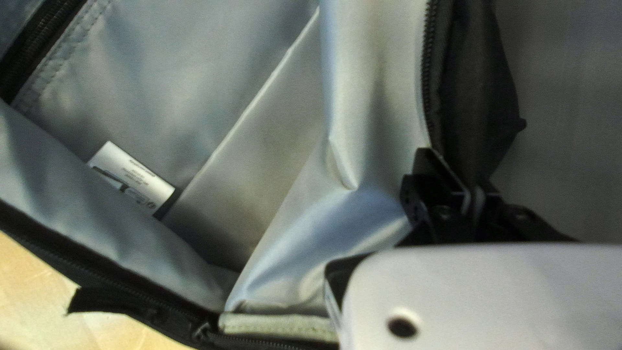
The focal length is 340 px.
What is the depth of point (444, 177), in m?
0.140
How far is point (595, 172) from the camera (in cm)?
42.5
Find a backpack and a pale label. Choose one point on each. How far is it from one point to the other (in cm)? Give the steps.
Backpack: at (382, 85), depth: about 14.9 cm
Pale label: at (132, 178), depth: about 21.8 cm
Offset across the image: about 15.1 cm
Depth offset = 21.8 - 14.9 = 6.9 cm
Straight-line distance = sqrt(offset across the image^2 + depth offset^2) = sqrt(15.1^2 + 6.9^2) = 16.6 cm
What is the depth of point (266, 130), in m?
0.234
